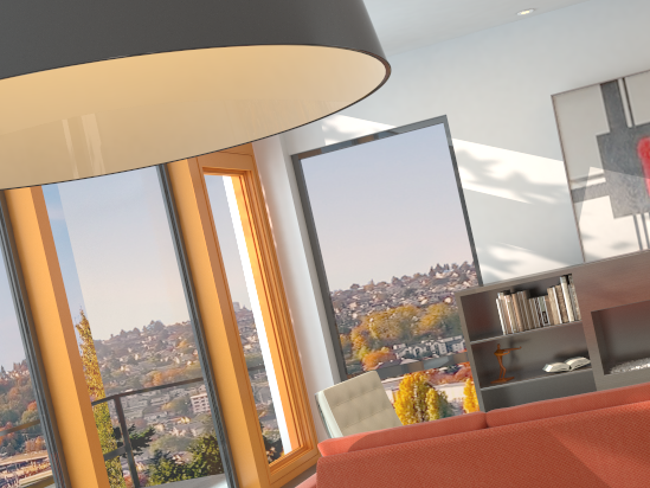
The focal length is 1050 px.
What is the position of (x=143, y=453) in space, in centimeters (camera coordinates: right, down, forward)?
(-114, 132, 669)

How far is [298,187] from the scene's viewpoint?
905 cm

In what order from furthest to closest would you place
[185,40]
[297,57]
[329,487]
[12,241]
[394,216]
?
[394,216]
[12,241]
[329,487]
[297,57]
[185,40]

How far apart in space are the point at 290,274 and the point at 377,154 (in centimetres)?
124

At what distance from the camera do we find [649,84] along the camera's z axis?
7.85 m

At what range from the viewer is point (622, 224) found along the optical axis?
7778mm

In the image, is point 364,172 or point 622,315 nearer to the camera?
point 622,315

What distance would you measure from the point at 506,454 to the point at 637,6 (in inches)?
213

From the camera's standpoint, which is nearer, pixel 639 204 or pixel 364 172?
pixel 639 204

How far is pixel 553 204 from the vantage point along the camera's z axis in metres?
8.27

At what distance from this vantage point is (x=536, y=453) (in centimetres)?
355

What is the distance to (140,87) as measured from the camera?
132 cm

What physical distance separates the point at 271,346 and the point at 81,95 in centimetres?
740

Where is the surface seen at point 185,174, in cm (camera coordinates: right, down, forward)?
(-101, -50, 776)

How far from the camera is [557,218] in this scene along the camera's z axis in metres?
8.27

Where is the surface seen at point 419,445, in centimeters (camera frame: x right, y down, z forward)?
(34, 72, 368)

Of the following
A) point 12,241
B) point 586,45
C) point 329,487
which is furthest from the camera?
point 586,45

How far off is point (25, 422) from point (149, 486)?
1224mm

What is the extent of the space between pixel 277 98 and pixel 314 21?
40 cm

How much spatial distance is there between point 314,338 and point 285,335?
26cm

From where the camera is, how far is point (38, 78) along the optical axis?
4.25 ft

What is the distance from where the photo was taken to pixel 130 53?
0.78 meters

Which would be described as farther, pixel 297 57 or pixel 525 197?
pixel 525 197
